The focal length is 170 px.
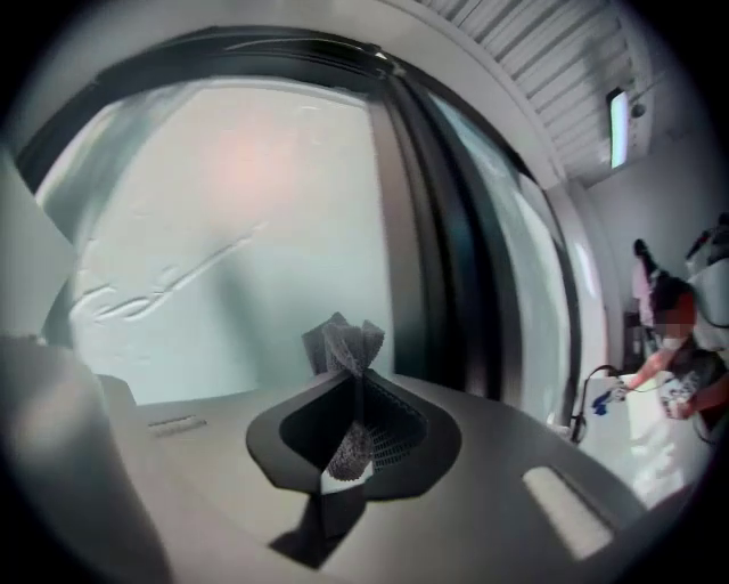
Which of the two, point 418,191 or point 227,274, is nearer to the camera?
point 227,274

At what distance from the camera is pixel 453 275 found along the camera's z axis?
0.134 meters

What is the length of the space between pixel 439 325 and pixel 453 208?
0.112m

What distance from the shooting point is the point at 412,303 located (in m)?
0.156

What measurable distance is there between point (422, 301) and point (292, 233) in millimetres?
142

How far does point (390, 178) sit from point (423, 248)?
0.127 metres

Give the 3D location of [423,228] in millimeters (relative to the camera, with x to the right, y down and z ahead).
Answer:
(56, -58, 153)

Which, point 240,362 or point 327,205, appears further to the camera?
point 327,205

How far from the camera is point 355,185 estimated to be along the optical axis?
0.694ft

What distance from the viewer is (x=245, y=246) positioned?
14.2 cm

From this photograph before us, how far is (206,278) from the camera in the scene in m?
0.121

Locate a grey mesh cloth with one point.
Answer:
[343, 343]

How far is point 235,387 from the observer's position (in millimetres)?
113

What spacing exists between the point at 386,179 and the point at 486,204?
0.134 metres

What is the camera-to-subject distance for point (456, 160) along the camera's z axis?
0.163m

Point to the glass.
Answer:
[218,229]

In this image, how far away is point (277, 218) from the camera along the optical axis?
0.525ft

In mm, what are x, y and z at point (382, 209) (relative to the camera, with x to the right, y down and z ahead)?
(24, -108, 218)

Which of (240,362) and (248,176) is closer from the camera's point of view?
(240,362)
